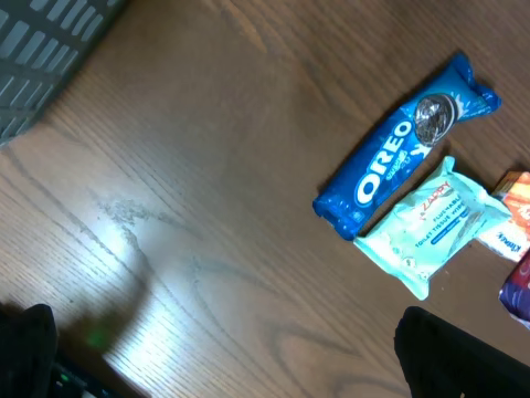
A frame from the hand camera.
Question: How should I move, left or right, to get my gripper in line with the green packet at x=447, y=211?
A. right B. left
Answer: A.

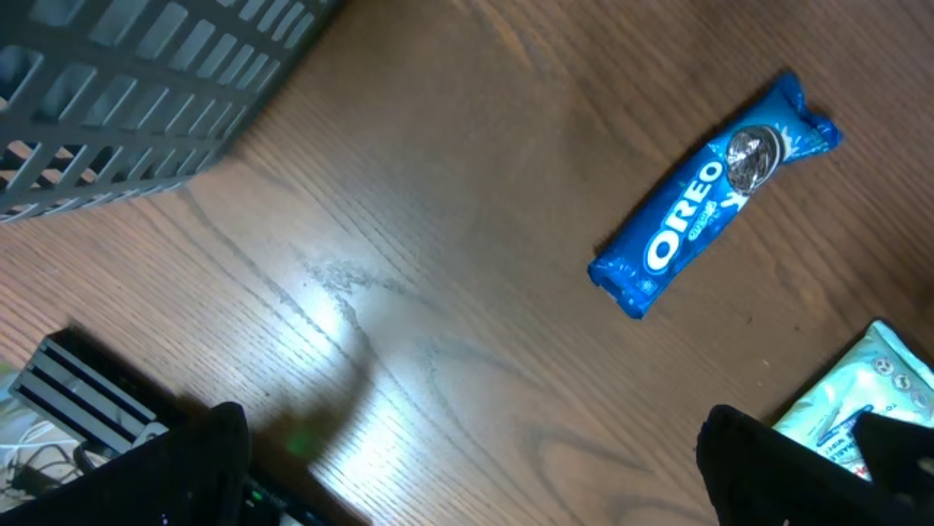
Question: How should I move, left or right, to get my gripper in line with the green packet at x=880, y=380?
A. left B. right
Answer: B.

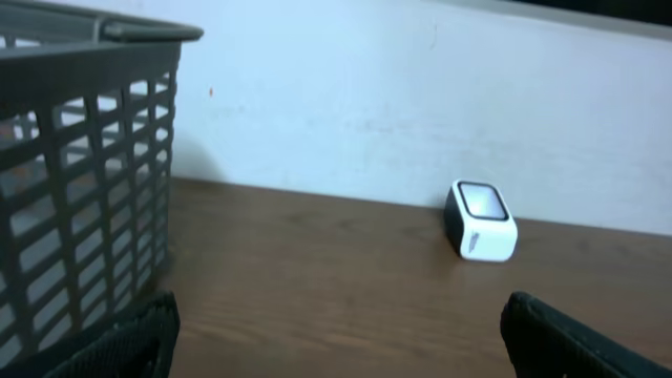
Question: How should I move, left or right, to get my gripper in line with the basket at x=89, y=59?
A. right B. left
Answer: B.

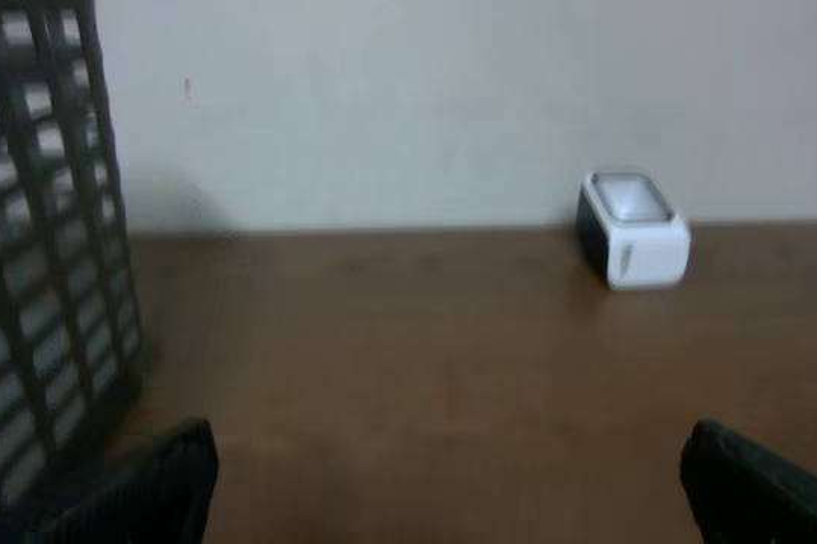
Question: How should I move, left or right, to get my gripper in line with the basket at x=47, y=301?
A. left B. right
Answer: A.

